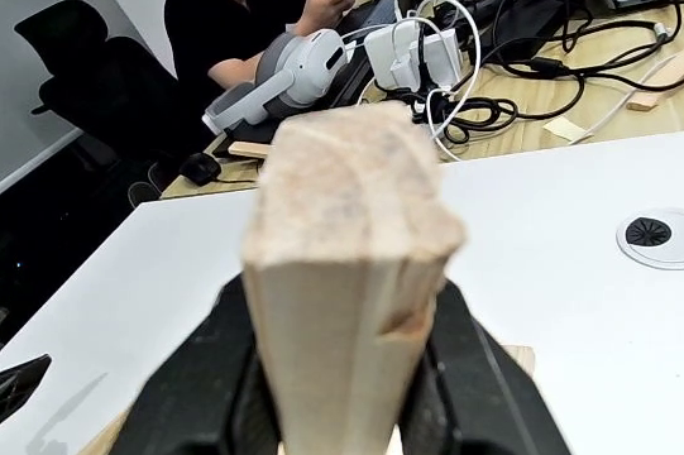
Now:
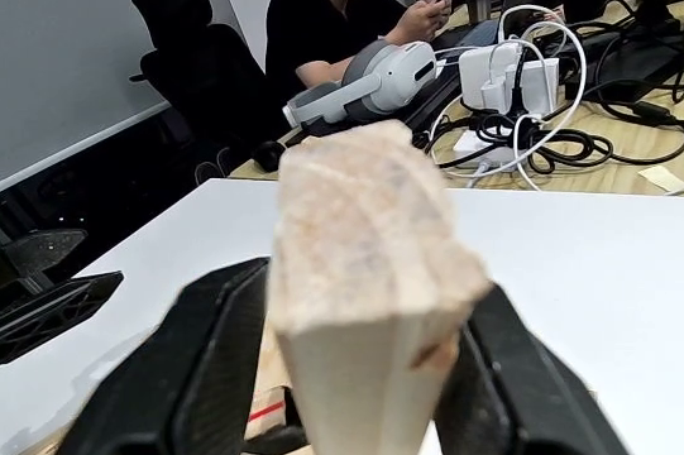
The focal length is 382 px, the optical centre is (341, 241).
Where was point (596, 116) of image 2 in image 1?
[499, 78]
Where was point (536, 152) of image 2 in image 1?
[450, 124]
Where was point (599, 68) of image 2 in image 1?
[495, 30]
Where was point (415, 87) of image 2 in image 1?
[329, 76]
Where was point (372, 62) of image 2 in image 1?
[281, 58]
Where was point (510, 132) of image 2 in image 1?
[423, 108]
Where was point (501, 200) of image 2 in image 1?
hidden
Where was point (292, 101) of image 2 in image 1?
[210, 109]
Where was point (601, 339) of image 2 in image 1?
[530, 292]
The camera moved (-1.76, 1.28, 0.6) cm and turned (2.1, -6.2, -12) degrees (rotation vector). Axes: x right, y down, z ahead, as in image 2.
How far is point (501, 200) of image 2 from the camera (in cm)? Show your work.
Match in image 1: hidden, so can't triangulate
Depth by eye ≈ 40.6 cm
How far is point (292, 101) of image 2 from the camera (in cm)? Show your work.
Match in image 1: (210, 109)
Lens distortion: small
With the camera's turn undone = (210, 109) rotated by (-2.1, 6.2, 12) degrees = (283, 109)
Disparity in x = 283 - 292 = -9 px, too small to triangulate
Depth by eye ≈ 75.2 cm
